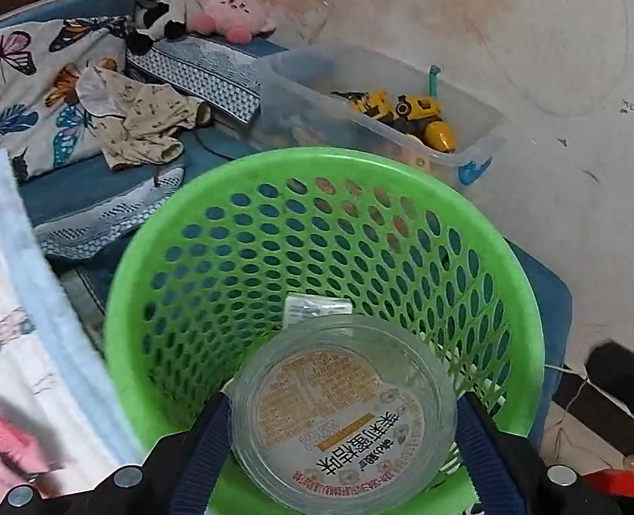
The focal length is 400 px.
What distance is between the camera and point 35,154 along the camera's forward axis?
2.476 ft

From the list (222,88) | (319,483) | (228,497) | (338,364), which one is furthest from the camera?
(222,88)

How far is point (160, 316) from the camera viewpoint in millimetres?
252

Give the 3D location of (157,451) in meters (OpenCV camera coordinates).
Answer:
(-0.040, 0.046, 0.083)

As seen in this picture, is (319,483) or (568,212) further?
(568,212)

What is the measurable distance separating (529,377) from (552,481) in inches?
6.41

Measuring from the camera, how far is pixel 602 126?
58.9 centimetres

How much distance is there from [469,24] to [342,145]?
38.4cm

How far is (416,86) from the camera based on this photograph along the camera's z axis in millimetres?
793

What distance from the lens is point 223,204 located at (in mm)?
294

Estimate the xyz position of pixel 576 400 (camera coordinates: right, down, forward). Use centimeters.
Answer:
(74.6, 39.8, 91.4)

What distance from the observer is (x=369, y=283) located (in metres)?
0.391

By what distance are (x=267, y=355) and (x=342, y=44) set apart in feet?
2.993

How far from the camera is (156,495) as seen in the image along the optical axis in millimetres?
68

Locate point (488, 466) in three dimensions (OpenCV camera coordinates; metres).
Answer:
(0.042, 0.050, 0.080)

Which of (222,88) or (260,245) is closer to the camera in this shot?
(260,245)

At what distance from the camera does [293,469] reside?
0.105 metres

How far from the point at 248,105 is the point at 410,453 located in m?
0.847

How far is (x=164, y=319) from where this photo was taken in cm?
25.9

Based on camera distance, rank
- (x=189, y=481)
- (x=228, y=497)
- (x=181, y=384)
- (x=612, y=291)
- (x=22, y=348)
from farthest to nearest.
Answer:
(x=612, y=291) > (x=181, y=384) > (x=22, y=348) > (x=228, y=497) > (x=189, y=481)

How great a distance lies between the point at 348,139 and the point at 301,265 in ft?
1.131

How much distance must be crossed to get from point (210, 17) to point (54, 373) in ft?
3.306

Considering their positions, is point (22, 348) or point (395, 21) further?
point (395, 21)
